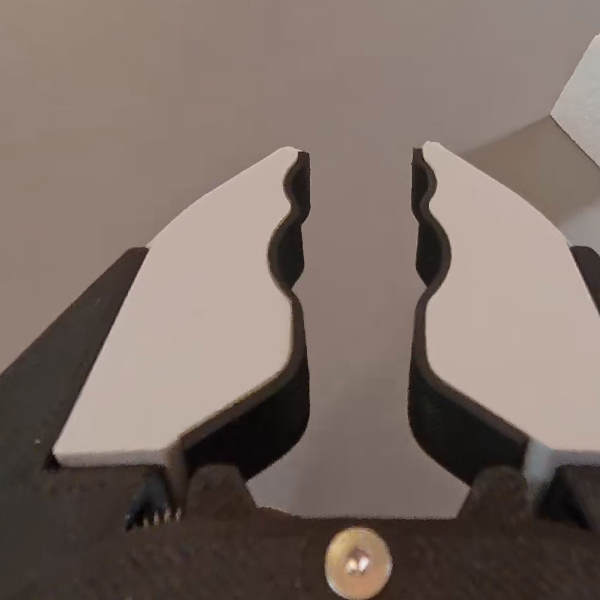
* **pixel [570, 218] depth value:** 219 mm.
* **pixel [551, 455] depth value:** 65 mm.
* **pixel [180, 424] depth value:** 72 mm.
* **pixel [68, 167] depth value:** 230 mm.
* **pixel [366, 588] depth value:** 59 mm.
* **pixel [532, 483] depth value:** 67 mm.
